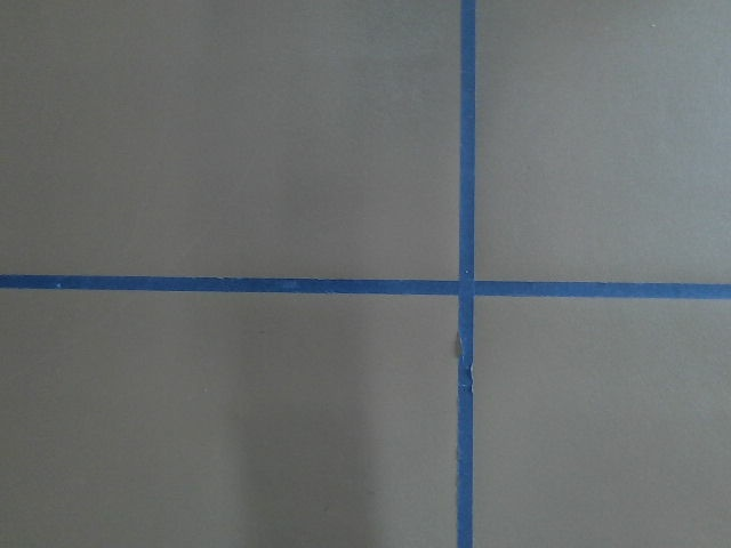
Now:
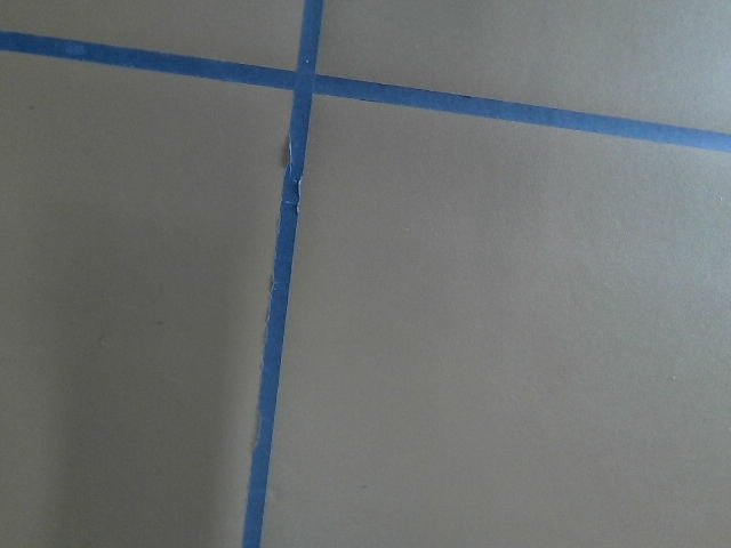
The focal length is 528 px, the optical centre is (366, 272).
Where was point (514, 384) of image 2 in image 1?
[679, 526]
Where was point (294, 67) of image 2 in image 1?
[457, 278]
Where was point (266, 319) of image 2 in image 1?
[455, 484]
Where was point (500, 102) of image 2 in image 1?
[631, 284]
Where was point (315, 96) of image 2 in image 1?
[476, 298]
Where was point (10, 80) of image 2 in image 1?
[245, 314]
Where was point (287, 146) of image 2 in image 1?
[458, 340]
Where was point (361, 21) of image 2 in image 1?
[506, 234]
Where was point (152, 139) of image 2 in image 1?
[352, 347]
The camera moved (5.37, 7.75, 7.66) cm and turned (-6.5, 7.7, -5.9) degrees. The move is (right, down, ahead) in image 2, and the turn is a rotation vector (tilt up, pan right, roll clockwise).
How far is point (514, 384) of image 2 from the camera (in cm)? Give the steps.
Same point in image 1: (679, 526)
Lens distortion: small
Corrected for the turn = (679, 526) rotated by (6.5, -7.7, 5.9) degrees = (557, 467)
Shift in y = 467 − 384 = 83 px
Pixels from centre = 467 − 272 = 195 px
Depth = (focal length × move down − pixels from centre × move ahead) ÷ shift = (528 × 7.75 − 195 × 7.66) ÷ 83 = (4092 − 1493.7) ÷ 83 = 2598.3 ÷ 83 = 31.3 cm
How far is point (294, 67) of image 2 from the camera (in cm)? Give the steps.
Same point in image 1: (457, 278)
Lens distortion: small
Corrected for the turn = (457, 278) rotated by (6.5, -7.7, 5.9) degrees = (387, 224)
Shift in y = 224 − 67 = 157 px
Pixels from centre = 224 − 272 = -48 px
Depth = (focal length × move down − pixels from centre × move ahead) ÷ shift = (528 × 7.75 − (-48) × 7.66) ÷ 157 = (4092 − (-367.68)) ÷ 157 = 4459.68 ÷ 157 = 28.4 cm
